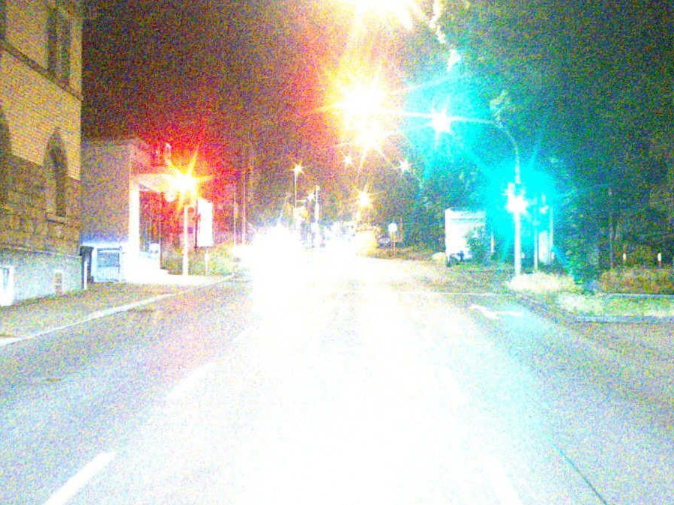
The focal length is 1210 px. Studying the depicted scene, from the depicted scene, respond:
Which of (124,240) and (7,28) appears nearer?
(7,28)

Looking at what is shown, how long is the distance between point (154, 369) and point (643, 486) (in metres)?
7.69

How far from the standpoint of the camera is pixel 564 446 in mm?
9201

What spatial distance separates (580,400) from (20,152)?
1602 cm

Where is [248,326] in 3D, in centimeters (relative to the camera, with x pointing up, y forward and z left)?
(-121, 2083, 152)

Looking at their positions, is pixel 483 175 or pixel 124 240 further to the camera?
pixel 483 175

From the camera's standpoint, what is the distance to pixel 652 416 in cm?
1089

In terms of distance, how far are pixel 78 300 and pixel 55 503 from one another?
67.9 ft

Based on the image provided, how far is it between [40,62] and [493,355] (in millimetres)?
14191

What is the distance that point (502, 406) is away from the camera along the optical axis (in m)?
11.3

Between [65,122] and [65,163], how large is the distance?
941 millimetres

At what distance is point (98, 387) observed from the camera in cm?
1242

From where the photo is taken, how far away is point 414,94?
74.9m

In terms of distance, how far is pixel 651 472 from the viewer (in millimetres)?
8193

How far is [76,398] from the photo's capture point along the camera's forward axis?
11.6 metres

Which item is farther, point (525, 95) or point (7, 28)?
point (525, 95)

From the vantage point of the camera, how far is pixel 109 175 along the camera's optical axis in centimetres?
3691

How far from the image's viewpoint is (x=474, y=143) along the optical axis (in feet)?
186

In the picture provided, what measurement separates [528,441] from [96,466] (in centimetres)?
332

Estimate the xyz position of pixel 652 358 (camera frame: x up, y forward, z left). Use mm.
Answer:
(-1337, 16124, -4183)

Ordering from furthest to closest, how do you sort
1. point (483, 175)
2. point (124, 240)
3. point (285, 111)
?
point (483, 175) → point (285, 111) → point (124, 240)

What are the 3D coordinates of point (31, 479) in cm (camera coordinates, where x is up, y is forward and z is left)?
(-139, 778, 196)

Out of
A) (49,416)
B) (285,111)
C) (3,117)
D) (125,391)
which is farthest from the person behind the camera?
(285,111)
